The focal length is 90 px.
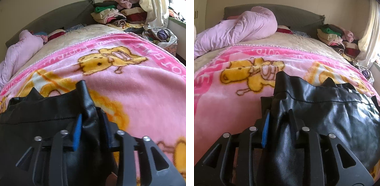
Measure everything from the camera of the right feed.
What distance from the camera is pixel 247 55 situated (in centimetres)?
29.8

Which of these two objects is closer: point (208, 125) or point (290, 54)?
point (208, 125)

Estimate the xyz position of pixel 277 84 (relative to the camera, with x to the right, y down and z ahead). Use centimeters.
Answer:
(-1.5, -1.4, 14.4)

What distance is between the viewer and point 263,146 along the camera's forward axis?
0.207 ft

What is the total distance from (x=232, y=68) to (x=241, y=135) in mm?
242

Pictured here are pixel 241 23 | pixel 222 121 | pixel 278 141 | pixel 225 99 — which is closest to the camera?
pixel 278 141

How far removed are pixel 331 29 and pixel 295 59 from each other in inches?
57.32

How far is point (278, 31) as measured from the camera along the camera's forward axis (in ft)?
3.811

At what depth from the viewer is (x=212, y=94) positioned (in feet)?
0.485

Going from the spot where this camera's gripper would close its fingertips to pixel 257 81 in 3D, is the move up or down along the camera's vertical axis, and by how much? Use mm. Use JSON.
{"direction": "up", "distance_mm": 62}

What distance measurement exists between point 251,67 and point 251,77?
3.5cm

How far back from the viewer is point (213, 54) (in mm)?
341

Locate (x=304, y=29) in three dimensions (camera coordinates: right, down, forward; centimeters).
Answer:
(37.1, -124.7, 139.0)

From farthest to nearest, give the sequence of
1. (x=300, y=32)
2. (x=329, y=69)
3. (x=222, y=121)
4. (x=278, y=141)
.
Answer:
(x=300, y=32) → (x=329, y=69) → (x=222, y=121) → (x=278, y=141)

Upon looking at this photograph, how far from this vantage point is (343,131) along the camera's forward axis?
125mm

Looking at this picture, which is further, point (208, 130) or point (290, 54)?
point (290, 54)

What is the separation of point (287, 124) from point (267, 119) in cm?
3.0

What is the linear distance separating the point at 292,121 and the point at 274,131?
2.6 centimetres

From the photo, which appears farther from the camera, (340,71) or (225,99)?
(340,71)

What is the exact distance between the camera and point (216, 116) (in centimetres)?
11.8

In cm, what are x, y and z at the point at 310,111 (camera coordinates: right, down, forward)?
(4.1, 3.1, 14.7)

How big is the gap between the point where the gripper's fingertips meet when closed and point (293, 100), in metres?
0.032

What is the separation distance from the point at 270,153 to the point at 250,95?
0.138 m

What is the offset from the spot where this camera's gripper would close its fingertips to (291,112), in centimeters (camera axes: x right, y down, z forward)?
(1.8, -0.8, -2.4)

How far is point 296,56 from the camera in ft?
1.283

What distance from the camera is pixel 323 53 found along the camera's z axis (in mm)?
679

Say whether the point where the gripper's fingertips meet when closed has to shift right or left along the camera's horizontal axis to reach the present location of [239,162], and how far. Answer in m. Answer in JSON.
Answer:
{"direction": "left", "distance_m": 0.017}
